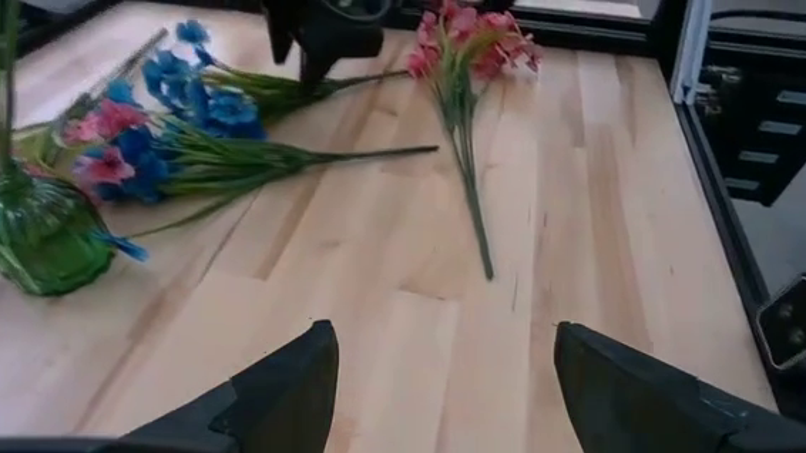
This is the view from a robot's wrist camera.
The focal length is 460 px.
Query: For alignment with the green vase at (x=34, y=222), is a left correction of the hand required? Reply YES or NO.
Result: YES
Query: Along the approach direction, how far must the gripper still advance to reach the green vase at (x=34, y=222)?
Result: About 0.172 m, forward only.
